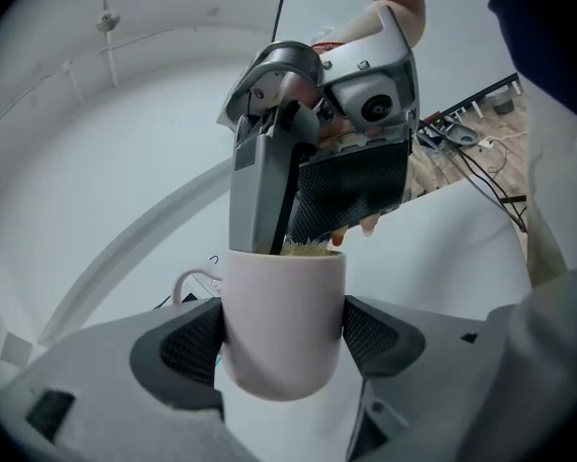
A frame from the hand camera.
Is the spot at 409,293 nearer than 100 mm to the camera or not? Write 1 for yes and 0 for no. 0
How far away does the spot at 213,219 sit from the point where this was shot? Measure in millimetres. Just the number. 956
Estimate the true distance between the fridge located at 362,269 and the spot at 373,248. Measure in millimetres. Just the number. Not in the image.
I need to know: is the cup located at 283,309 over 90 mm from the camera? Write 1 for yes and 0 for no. 0
